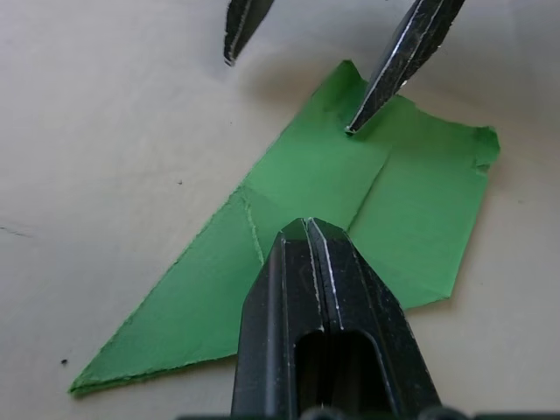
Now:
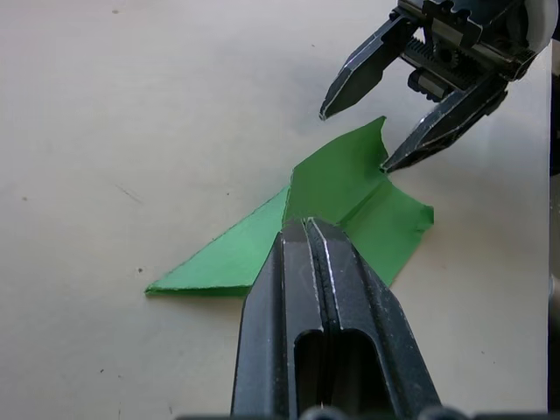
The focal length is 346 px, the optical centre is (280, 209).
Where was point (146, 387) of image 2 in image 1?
out of view
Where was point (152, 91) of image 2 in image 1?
[0, 50]
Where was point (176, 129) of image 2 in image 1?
[54, 101]
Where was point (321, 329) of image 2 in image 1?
on the gripper
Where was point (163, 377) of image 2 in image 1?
out of view
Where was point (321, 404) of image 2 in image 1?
on the gripper
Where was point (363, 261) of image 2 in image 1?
on the gripper
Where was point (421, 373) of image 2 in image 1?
on the gripper
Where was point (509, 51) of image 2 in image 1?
out of view
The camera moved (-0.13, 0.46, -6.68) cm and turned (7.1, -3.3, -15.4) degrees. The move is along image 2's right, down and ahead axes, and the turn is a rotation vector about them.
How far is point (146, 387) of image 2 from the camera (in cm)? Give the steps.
Same point in image 1: out of view, so can't triangulate
Estimated depth ≈ 11.8 cm
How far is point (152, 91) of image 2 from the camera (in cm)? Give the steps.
Same point in image 1: (0, 50)
Lens distortion: small
With the camera's turn undone = (0, 50) rotated by (-7.1, 3.3, 15.4) degrees = (87, 45)
Disparity in x = 87 − 152 = -65 px
Pixels from centre = 87 − 280 = -193 px
Depth = (focal length × move right − pixels from centre × move ahead) / disparity = (346 × (-0.13) − (-193) × (-6.68)) / (-65) = (-44.98 − 1289.24) / (-65) = -1334.22 / (-65) = 20.5 cm
